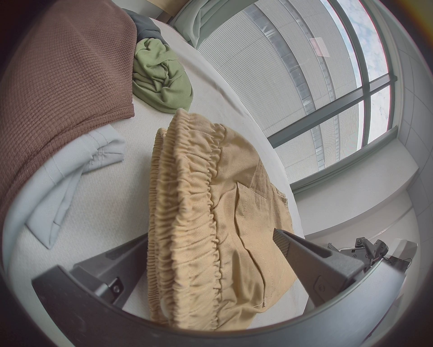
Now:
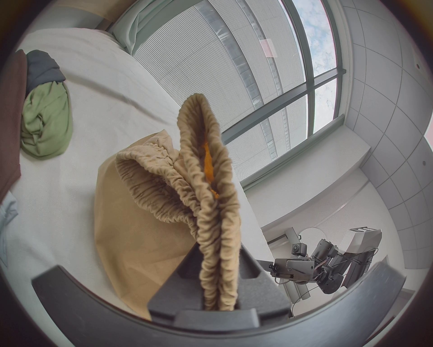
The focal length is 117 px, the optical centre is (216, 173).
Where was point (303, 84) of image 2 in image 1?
[359, 89]
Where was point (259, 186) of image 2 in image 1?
[306, 193]
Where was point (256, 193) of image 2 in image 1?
[302, 200]
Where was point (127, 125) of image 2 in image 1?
[223, 109]
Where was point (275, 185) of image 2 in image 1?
[323, 194]
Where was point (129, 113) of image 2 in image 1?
[220, 99]
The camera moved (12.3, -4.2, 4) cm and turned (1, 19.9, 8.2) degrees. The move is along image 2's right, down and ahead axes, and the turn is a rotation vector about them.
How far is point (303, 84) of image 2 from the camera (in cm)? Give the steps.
In image 1: (359, 89)
Lens distortion: too large to triangulate
Depth ≈ 111.0 cm
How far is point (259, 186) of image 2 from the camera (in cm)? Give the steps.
In image 1: (306, 193)
Lens distortion: too large to triangulate
Depth ≈ 204.5 cm
